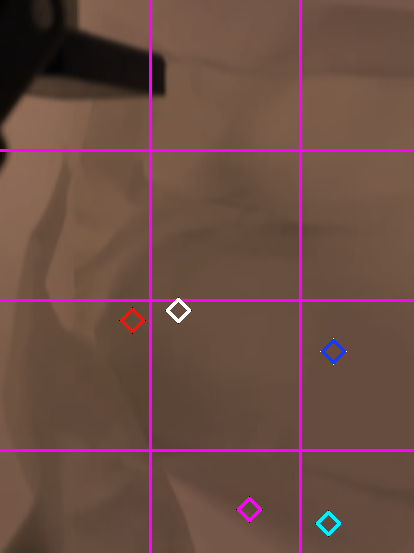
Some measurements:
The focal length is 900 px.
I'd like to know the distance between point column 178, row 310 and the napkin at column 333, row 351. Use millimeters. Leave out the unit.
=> 48
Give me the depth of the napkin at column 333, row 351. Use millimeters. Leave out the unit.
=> 260
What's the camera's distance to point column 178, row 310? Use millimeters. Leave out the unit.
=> 273
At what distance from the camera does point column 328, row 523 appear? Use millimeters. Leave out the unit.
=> 272
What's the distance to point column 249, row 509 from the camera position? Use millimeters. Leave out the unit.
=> 280
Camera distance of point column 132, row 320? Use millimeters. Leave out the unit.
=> 277
